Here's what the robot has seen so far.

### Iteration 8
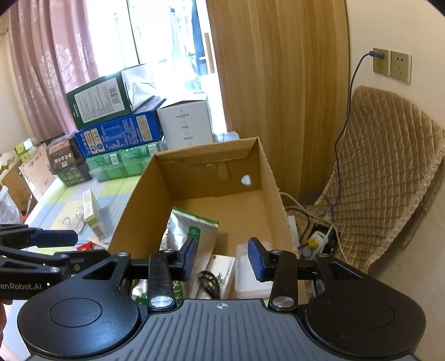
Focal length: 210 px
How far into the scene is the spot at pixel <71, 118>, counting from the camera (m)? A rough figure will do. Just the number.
1.22
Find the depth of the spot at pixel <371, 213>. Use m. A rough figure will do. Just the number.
0.54
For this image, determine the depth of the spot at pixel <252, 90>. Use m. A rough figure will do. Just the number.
0.63

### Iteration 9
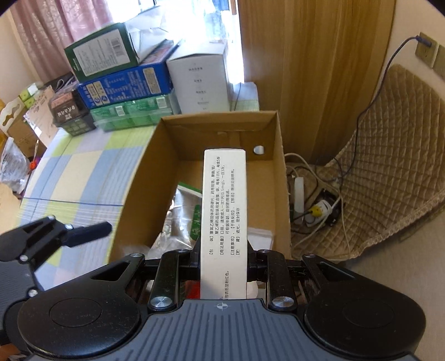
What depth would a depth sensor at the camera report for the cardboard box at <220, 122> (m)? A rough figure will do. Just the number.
0.36
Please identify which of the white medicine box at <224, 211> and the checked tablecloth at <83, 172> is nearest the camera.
white medicine box
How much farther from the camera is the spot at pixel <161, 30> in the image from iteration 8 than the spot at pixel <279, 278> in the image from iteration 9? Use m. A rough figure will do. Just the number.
1.23
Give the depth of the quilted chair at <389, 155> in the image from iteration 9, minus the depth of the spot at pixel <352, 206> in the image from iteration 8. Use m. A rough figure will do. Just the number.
-0.18
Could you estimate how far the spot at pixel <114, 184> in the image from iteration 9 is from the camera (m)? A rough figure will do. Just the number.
0.45
